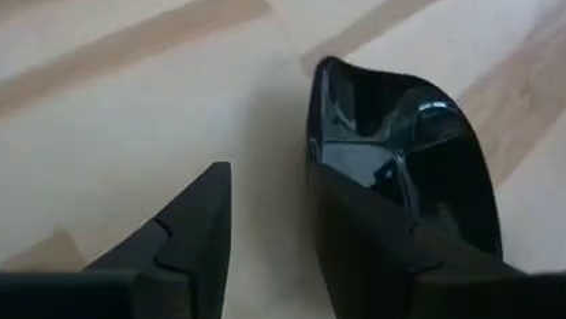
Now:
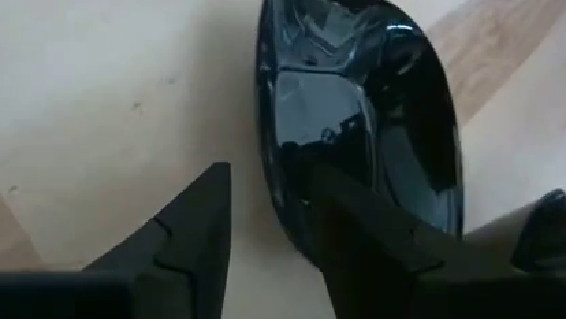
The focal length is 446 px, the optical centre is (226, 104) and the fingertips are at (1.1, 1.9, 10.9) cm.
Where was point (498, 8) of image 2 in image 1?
[527, 69]
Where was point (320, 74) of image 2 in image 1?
[363, 145]
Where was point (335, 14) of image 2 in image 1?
[375, 93]
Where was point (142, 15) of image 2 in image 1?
[203, 98]
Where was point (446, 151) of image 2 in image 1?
[485, 211]
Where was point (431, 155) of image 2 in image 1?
[467, 217]
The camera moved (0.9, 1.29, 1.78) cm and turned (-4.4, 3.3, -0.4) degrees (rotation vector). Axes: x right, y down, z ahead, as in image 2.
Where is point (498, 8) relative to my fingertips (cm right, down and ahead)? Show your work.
Same point in image 1: (527, 69)
Lens distortion: small
Corrected for the turn = (527, 69) rotated by (4.4, -3.3, 0.4) degrees = (494, 38)
Parallax in y = 38 − 8 = 30 px
Pixels from centre = 38 − 104 = -66 px
Depth = (focal length × move down − pixels from centre × move ahead) / parallax = (446 × 1.29 − (-66) × 1.78) / 30 = (575.34 − (-117.48)) / 30 = 692.82 / 30 = 23.1 cm
Right of the camera ≈ 14.3 cm
Down from the camera ≈ -5.0 cm
Offset = (right, down, depth) − fingertips = (14.3, -5.0, 23.1) − (1.1, 1.9, 10.9) = (13.2, -6.9, 12.2) cm
Would closing now pinch that exact spot? no
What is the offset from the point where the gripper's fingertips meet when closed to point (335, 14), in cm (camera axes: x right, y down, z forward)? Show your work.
Same point in image 1: (375, 93)
Lens distortion: small
Corrected for the turn = (375, 93) rotated by (4.4, -3.3, 0.4) degrees = (348, 60)
Parallax in y = 60 − 14 = 46 px
Pixels from centre = 60 − 104 = -44 px
Depth = (focal length × move down − pixels from centre × move ahead) / parallax = (446 × 1.29 − (-44) × 1.78) / 46 = (575.34 − (-78.32)) / 46 = 653.66 / 46 = 14.2 cm
Right of the camera = (x − centre x) × depth / focal length = (335 − 226) × 14.2 / 446 = 3.5 cm
Down from the camera = (y − centre y) × depth / focal length = (14 − 104) × 14.2 / 446 = -2.9 cm
Offset = (right, down, depth) − fingertips = (3.5, -2.9, 14.2) − (1.1, 1.9, 10.9) = (2.4, -4.8, 3.3) cm
Would closing now pinch that exact spot? no
